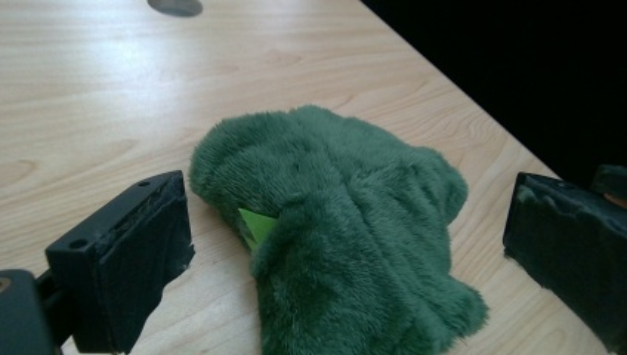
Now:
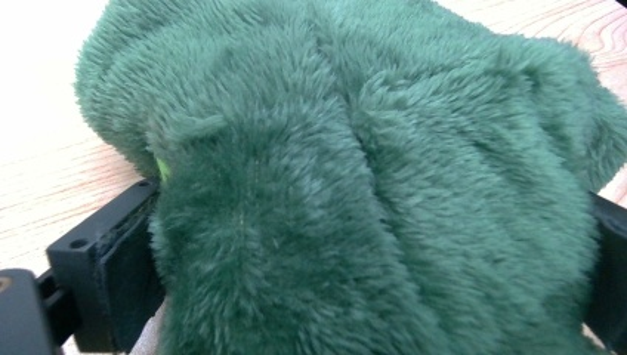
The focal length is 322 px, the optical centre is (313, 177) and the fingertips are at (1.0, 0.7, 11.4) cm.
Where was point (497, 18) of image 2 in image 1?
[410, 115]
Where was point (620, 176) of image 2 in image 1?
[465, 208]
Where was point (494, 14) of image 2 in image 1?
[408, 112]
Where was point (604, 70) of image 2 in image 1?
[469, 150]
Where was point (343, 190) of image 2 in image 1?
[352, 219]
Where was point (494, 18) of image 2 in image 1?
[408, 115]
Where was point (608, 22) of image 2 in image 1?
[473, 119]
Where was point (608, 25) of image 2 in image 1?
[473, 121]
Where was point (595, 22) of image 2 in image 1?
[465, 119]
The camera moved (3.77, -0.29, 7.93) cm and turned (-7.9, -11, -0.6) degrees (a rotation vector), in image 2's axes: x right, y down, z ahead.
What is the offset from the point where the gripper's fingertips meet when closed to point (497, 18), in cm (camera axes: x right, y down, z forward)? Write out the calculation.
Match in image 1: (410, 115)
Lens distortion: small
Corrected for the turn = (410, 115) rotated by (7.9, 11, 0.6) degrees = (489, 61)
Shift in y = 61 - 18 = 43 px
Pixels from centre = 61 - 177 = -116 px
Depth = (focal length × move down - pixels from centre × move ahead) / shift = (322 × (-0.29) - (-116) × 7.93) / 43 = (-93.38 - (-919.88)) / 43 = 826.5 / 43 = 19.2 cm
Right of the camera ≈ 11.1 cm
Down from the camera ≈ -9.6 cm
Offset = (right, down, depth) - fingertips = (11.1, -9.6, 19.2) - (1.0, 0.7, 11.4) = (10.1, -10.3, 7.8) cm
Between the fingers? no
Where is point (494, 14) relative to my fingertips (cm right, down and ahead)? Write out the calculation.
Match in image 1: (408, 112)
Lens distortion: small
Corrected for the turn = (408, 112) rotated by (7.9, 11, 0.6) degrees = (487, 58)
Shift in y = 58 - 14 = 44 px
Pixels from centre = 58 - 177 = -119 px
Depth = (focal length × move down - pixels from centre × move ahead) / shift = (322 × (-0.29) - (-119) × 7.93) / 44 = (-93.38 - (-943.67)) / 44 = 850.29 / 44 = 19.3 cm
Right of the camera ≈ 11.0 cm
Down from the camera ≈ -9.9 cm
Offset = (right, down, depth) - fingertips = (11.0, -9.9, 19.3) - (1.0, 0.7, 11.4) = (10.0, -10.6, 7.9) cm
Between the fingers? no
